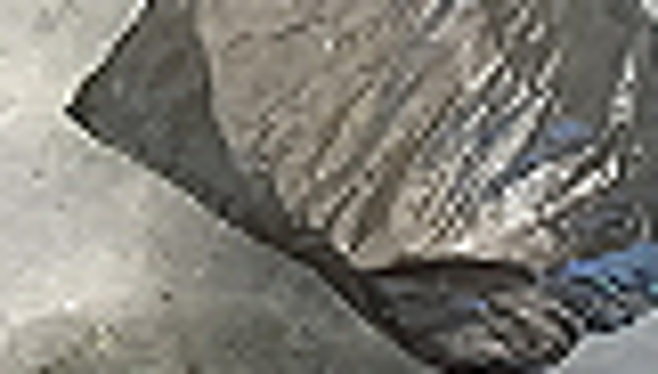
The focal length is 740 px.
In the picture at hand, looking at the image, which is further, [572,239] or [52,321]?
[52,321]

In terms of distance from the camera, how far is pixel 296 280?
566 millimetres

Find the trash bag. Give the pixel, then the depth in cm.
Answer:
[426,101], 34.3 cm

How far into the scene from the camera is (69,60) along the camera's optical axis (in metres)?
0.520

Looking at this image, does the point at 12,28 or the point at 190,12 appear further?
the point at 12,28

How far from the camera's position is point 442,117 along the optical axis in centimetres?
34.6

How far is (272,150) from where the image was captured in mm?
351

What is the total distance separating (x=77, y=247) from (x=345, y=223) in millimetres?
247

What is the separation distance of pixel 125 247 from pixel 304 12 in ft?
0.886

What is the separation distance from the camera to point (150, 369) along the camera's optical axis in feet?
1.796

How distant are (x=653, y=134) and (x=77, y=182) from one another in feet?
1.222

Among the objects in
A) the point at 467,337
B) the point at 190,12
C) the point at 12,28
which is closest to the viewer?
the point at 190,12

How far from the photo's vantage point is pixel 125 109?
380 mm

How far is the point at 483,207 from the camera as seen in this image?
358mm

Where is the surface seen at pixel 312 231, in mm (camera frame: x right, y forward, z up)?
(-7, 362, -22)

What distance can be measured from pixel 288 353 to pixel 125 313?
119 millimetres

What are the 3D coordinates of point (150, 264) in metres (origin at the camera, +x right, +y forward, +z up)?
(-0.121, 0.541, -0.054)

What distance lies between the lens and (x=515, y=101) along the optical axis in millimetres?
352
